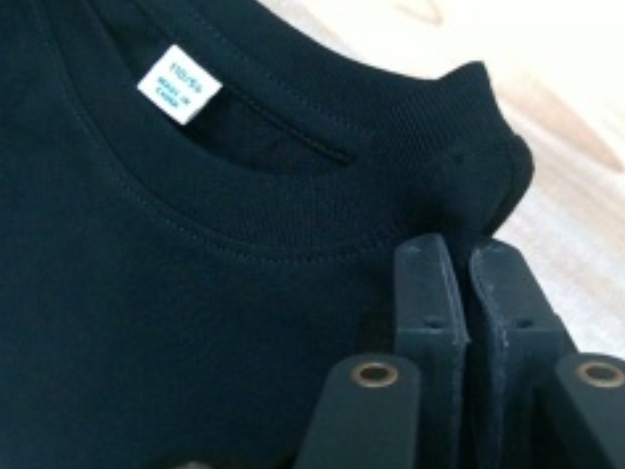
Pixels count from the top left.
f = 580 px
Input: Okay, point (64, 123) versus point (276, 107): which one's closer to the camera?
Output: point (276, 107)
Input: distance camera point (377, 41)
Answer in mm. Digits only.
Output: 175
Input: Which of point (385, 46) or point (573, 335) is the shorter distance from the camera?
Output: point (573, 335)
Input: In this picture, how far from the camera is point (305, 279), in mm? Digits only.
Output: 113
